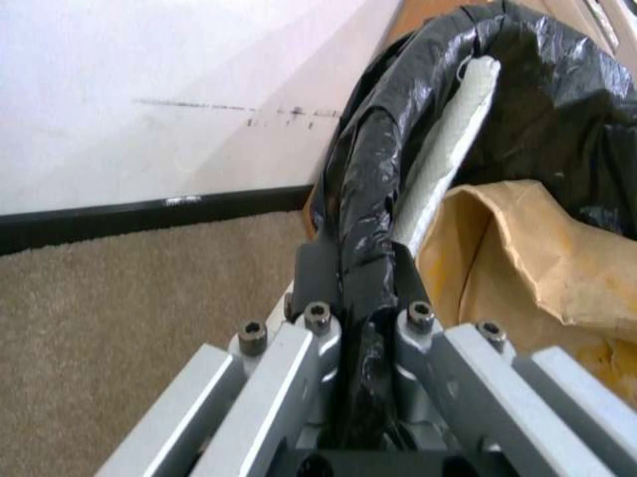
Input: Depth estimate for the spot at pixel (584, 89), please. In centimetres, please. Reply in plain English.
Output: The camera sees the spot at pixel (584, 89) at a depth of 15.9 centimetres.
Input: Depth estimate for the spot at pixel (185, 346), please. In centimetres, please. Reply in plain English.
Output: The camera sees the spot at pixel (185, 346) at a depth of 48.6 centimetres.
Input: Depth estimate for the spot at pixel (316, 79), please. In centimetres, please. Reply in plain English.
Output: The camera sees the spot at pixel (316, 79) at a depth of 49.8 centimetres.
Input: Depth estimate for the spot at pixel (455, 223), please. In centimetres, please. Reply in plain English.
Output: The camera sees the spot at pixel (455, 223) at a depth of 19.0 centimetres.
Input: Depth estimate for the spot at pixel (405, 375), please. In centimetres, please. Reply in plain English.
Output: The camera sees the spot at pixel (405, 375) at a depth of 9.1 centimetres.
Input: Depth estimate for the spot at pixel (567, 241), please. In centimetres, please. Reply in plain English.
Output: The camera sees the spot at pixel (567, 241) at a depth of 19.0 centimetres.
